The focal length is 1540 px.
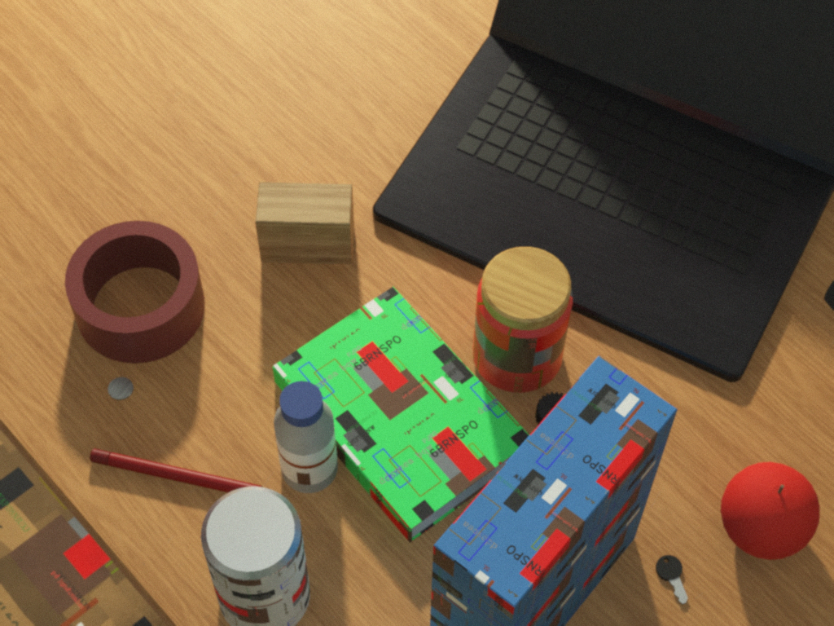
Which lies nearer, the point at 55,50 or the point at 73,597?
the point at 55,50

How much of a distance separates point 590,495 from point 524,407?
0.269 metres

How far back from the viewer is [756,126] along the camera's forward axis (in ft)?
4.289

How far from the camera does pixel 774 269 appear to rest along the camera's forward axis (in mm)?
1249

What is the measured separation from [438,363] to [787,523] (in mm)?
286

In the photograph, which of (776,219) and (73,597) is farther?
(73,597)

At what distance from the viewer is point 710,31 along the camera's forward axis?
1289mm

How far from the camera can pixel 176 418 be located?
3.901 feet

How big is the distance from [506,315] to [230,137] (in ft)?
1.145

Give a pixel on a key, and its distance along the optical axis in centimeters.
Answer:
(672, 575), 112.3 centimeters

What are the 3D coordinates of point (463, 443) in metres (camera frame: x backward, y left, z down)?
(-1.152, -0.034, 0.097)

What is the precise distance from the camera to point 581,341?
1.227 meters

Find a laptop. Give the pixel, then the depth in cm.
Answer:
(638, 160), 130.3 cm

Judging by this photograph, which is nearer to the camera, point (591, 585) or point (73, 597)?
point (591, 585)

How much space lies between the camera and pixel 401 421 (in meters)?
1.161

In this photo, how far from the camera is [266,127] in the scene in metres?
1.334

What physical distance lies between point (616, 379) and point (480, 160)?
0.380 metres

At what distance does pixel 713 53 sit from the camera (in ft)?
4.252

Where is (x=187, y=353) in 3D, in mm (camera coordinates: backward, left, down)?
(-1219, 181, 32)
